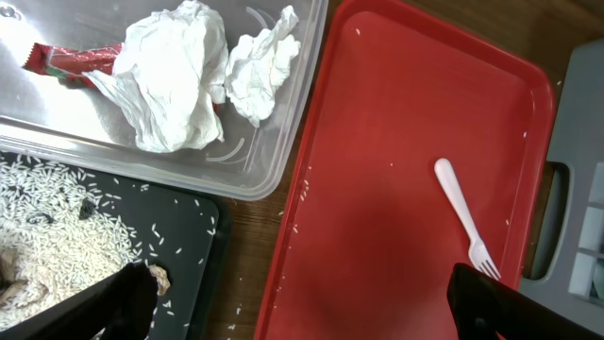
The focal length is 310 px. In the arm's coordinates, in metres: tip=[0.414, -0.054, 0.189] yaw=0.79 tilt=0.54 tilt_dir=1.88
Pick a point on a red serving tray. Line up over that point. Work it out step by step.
Red serving tray: at (428, 95)
Going straight down, the gripper lands at: (244, 210)
Gap right in the picture ≈ 0.199 m
Gap up in the picture ≈ 0.123 m
Picture right, in the arm's axes = (cos(yaw), sin(yaw)) = (cos(0.79), sin(0.79)) = (0.704, 0.710)
Picture up, in the arm's axes = (-sin(yaw), cos(yaw)) = (-0.710, 0.704)
Move = gap right * picture right + gap up * picture up = 0.199 * (0.704, 0.710) + 0.123 * (-0.710, 0.704) = (0.053, 0.228) m
Target = tip + move = (0.414, -0.054) + (0.053, 0.228) = (0.467, 0.174) m
Length of the move = sqrt(0.053^2 + 0.228^2) = 0.234 m
Lined up before the move (within 0.02 m)? 0.234 >= 0.02, so no
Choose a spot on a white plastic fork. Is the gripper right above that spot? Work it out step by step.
White plastic fork: at (478, 255)
Going straight down, the gripper lands at: (244, 210)
Gap right in the picture ≈ 0.270 m
Gap up in the picture ≈ -0.058 m
Picture right, in the arm's axes = (cos(yaw), sin(yaw)) = (cos(0.79), sin(0.79)) = (0.704, 0.710)
Picture up, in the arm's axes = (-sin(yaw), cos(yaw)) = (-0.710, 0.704)
Move = gap right * picture right + gap up * picture up = 0.270 * (0.704, 0.710) + (-0.058) * (-0.710, 0.704) = (0.231, 0.151) m
Target = tip + move = (0.414, -0.054) + (0.231, 0.151) = (0.645, 0.097) m
Length of the move = sqrt(0.231^2 + 0.151^2) = 0.276 m
Lined up (within 0.02 m)? 0.276 >= 0.02, so no
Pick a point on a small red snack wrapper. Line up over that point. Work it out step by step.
Small red snack wrapper: at (61, 62)
Going straight down, the gripper lands at: (244, 210)
Gap right in the picture ≈ -0.138 m
Gap up in the picture ≈ 0.114 m
Picture right, in the arm's axes = (cos(yaw), sin(yaw)) = (cos(0.79), sin(0.79)) = (0.704, 0.710)
Picture up, in the arm's axes = (-sin(yaw), cos(yaw)) = (-0.710, 0.704)
Move = gap right * picture right + gap up * picture up = -0.138 * (0.704, 0.710) + 0.114 * (-0.710, 0.704) = (-0.178, -0.018) m
Target = tip + move = (0.414, -0.054) + (-0.178, -0.018) = (0.236, -0.072) m
Length of the move = sqrt((-0.178)^2 + (-0.018)^2) = 0.179 m
Lined up before the move (within 0.02 m)? 0.179 >= 0.02, so no
